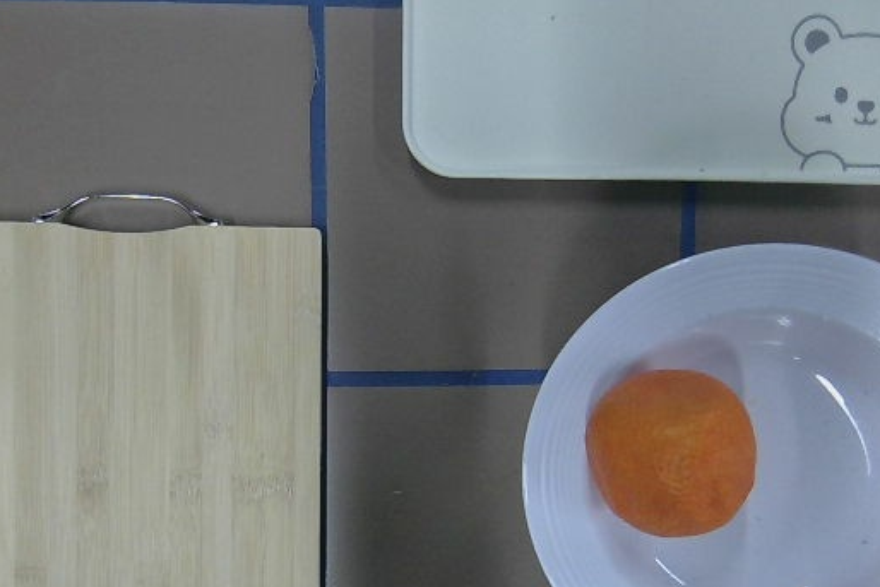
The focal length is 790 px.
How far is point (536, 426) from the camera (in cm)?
48.0
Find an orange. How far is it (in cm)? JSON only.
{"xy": [671, 450], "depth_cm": 44.9}
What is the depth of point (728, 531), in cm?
52.8
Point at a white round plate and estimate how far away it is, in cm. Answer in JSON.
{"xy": [802, 586], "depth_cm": 51.8}
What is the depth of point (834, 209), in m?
0.528
